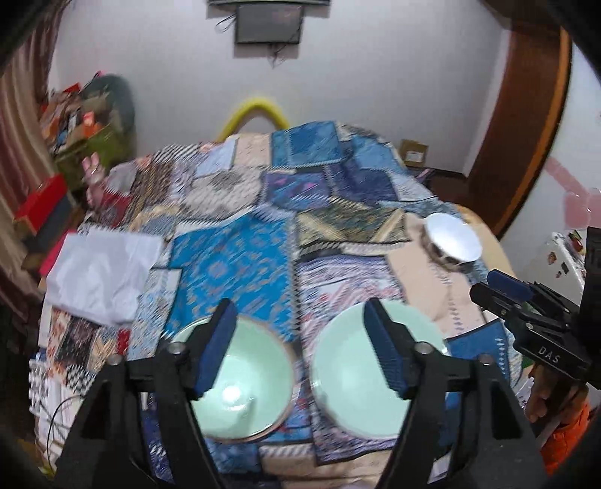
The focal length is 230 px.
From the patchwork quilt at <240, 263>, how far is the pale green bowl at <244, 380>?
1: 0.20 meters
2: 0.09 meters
1

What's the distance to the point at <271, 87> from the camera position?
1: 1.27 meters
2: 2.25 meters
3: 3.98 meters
1

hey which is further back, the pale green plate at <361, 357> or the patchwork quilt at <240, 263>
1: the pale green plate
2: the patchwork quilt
2

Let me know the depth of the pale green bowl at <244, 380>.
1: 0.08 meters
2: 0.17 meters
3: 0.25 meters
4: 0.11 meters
3

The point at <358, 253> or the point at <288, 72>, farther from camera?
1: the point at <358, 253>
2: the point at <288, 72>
2

